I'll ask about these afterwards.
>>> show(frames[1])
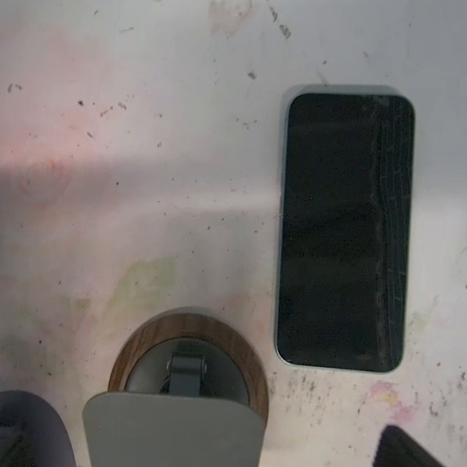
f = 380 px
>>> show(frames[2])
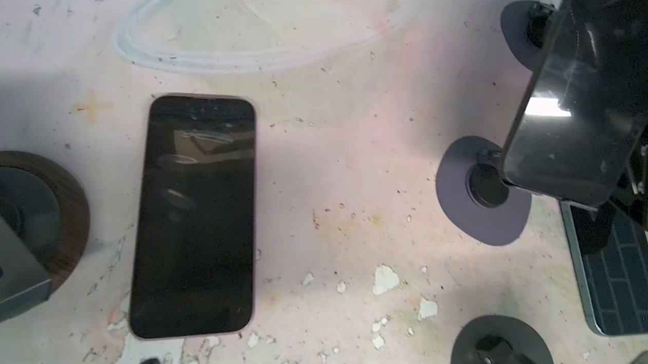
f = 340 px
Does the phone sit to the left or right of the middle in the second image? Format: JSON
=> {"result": "left"}
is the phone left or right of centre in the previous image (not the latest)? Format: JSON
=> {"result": "right"}
